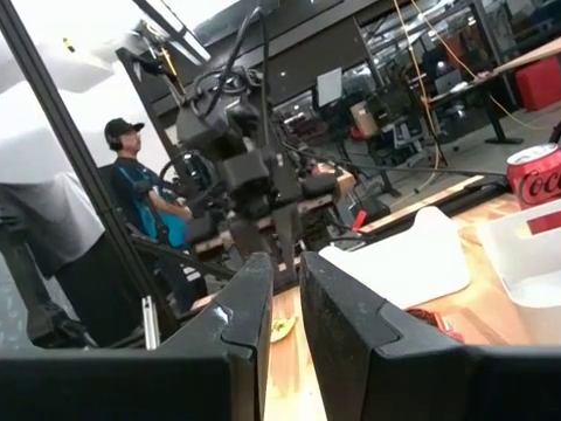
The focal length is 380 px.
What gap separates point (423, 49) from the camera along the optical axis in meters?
3.968

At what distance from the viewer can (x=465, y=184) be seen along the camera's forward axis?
841mm

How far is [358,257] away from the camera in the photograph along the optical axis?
25.04 inches

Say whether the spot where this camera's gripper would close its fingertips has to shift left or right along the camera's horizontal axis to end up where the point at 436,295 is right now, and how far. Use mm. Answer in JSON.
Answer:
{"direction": "right", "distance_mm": 197}

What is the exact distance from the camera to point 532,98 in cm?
394.5

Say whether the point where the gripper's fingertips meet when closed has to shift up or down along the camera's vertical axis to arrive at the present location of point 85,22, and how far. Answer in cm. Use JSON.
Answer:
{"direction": "up", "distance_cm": 145.8}

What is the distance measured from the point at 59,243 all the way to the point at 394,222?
119.70 inches

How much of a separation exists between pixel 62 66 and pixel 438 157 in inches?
141.44

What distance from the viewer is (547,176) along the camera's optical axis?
18.19 inches

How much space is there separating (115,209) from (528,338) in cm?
69.3

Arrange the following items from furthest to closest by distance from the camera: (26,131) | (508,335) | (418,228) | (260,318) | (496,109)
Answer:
(496,109) > (26,131) > (418,228) > (508,335) > (260,318)

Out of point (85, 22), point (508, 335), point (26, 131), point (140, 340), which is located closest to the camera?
point (508, 335)

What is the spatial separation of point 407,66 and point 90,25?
3.029 metres

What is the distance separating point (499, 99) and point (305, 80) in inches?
78.12

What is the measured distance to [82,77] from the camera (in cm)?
304.2

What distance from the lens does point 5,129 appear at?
9.943 feet

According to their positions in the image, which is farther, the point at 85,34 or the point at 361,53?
the point at 361,53

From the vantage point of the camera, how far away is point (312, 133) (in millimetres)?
4204

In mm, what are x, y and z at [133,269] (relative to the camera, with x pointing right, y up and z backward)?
(-301, -121, -763)

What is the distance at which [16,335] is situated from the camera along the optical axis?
2263 mm

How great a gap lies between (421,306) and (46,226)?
327.7cm

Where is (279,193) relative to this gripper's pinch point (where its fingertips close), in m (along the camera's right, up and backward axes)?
(-0.005, 0.036, -0.304)

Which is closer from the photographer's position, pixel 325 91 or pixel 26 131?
pixel 26 131

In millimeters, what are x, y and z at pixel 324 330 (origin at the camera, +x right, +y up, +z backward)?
(10, -27, -88)

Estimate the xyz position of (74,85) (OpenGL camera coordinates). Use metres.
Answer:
(-1.717, 1.036, -3.052)

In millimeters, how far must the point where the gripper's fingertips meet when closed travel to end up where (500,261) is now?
421

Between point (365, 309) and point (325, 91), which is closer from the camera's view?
point (365, 309)
